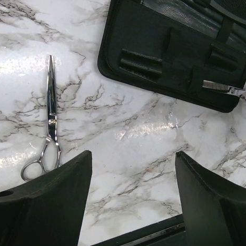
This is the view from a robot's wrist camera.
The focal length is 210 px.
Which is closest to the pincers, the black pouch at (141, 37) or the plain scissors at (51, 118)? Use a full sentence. When the black pouch at (141, 37) and the plain scissors at (51, 118) are compared by distance to the fingertips, the closer is the plain scissors.
